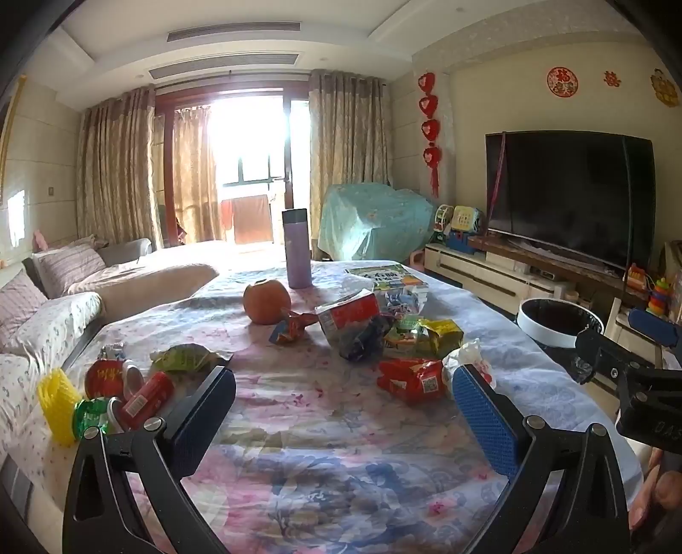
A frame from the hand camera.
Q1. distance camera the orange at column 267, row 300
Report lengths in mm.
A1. 517

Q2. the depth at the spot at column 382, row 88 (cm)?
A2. 243.5

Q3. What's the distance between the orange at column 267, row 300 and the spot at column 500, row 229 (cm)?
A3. 171.3

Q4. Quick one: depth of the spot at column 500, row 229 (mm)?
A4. 1597

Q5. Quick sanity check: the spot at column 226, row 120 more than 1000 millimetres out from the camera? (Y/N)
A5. Y

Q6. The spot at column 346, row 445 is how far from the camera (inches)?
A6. 9.8

